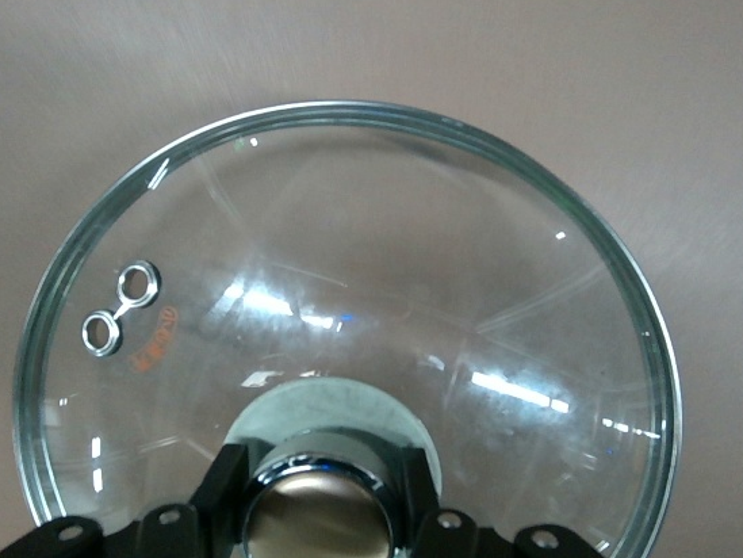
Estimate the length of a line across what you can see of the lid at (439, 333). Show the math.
Real size ≈ 24.0 cm
Edge pixels: (34, 300), (672, 353)
Size in pixels = √((672 − 34)² + (353 − 300)²) = 640 px
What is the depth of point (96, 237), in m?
0.200
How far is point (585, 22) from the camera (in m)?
0.202
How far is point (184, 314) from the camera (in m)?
0.231
